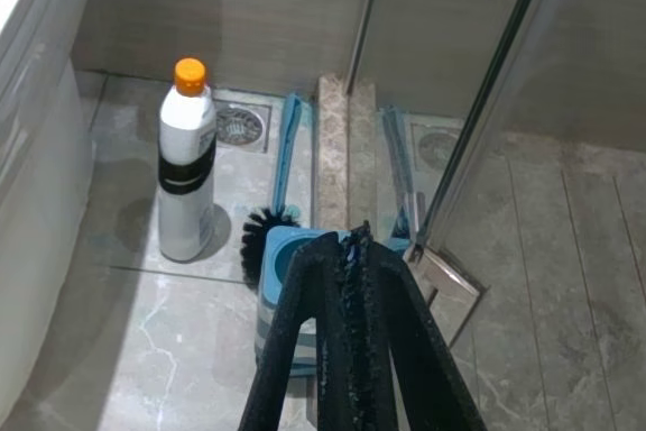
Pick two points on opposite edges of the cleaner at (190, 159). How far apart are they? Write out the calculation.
Real size ~ 5.9 cm
Opposite edges: (159, 159), (213, 160)
Size in the image = sqrt((213 - 159)**2 + (160 - 159)**2) = 54 px
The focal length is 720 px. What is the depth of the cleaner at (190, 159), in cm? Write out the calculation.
Distance from the camera = focal length * real size / size in the image = 720 * 5.9 / 54 = 78.7 cm
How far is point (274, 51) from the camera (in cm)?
103.3
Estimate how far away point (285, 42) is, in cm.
102.2
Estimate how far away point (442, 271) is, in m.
0.549
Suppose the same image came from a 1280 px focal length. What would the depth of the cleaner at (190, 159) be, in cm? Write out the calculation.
Distance from the camera = focal length * real size / size in the image = 1280 * 5.9 / 54 = 139.9 cm
